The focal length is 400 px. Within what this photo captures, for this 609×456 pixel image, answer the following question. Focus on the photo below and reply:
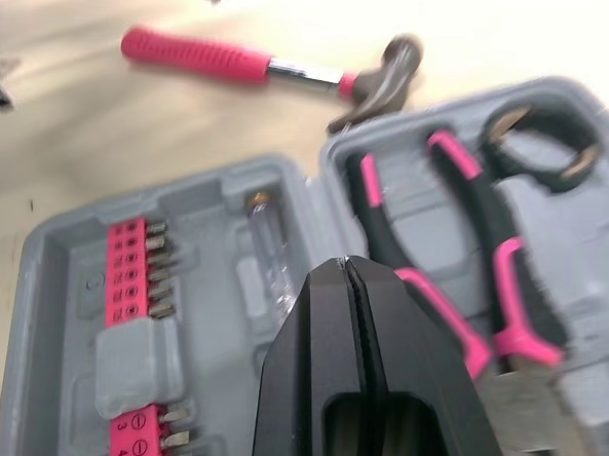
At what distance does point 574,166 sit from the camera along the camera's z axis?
16.8cm

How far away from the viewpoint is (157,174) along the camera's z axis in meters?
0.213

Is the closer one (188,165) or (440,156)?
(440,156)

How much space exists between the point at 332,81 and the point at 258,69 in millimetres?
44

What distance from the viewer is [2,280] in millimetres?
188

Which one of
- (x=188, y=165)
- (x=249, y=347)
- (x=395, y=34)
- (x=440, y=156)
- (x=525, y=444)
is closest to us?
(x=525, y=444)

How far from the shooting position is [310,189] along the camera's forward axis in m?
0.168

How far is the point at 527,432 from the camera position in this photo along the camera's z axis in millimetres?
116

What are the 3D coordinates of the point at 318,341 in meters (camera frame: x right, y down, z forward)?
(0.002, 0.018, 0.066)

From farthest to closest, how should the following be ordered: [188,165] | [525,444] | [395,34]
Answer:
[395,34], [188,165], [525,444]

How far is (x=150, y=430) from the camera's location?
126mm

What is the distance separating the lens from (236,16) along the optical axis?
29.1cm

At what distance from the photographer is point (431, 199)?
0.171 meters

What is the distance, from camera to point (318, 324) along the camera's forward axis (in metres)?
0.069

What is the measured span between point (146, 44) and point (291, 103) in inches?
4.08

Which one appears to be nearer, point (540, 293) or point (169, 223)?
point (540, 293)

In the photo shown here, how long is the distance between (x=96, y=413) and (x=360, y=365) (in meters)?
0.124

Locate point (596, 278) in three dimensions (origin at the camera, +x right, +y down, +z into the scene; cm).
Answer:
(10.4, 1.8, 14.2)

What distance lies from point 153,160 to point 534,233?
0.186 m

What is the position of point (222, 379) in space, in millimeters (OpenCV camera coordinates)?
(-29, 53, 140)

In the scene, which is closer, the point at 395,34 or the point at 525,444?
the point at 525,444

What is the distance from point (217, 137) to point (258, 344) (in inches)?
4.91
